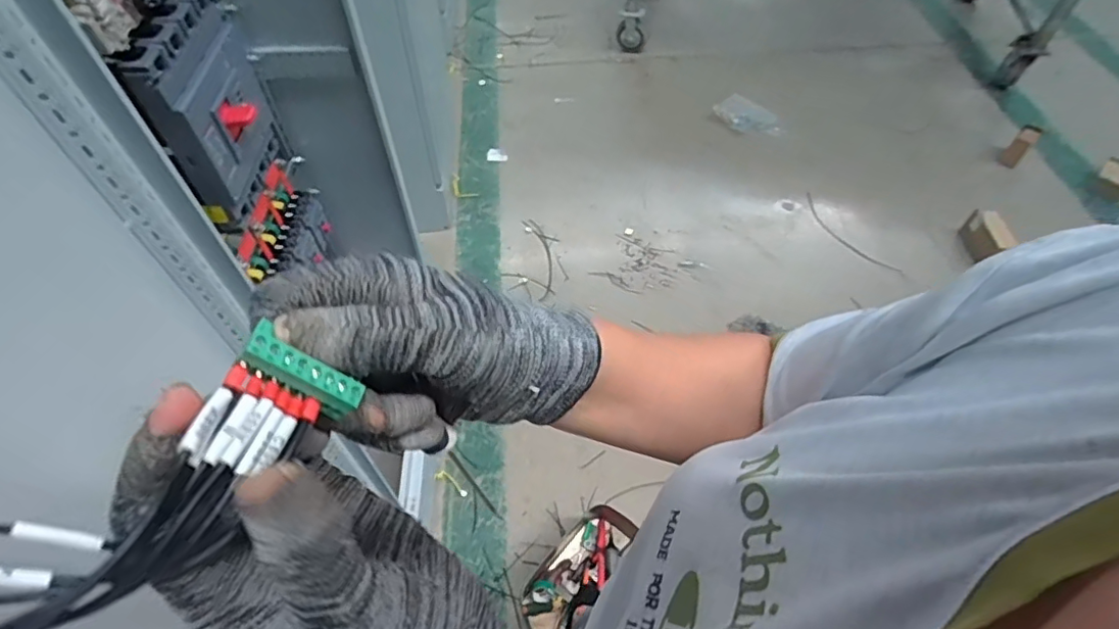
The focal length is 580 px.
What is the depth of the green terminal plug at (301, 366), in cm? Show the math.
Endpoints: (250, 336), (357, 409)
Real size ≈ 4.5 cm
Size in the image = sqrt((357 - 250)^2 + (409 - 336)^2) = 130 px
Depth = focal length * real size / size in the image = 580 * 4.5 / 130 = 20.1 cm
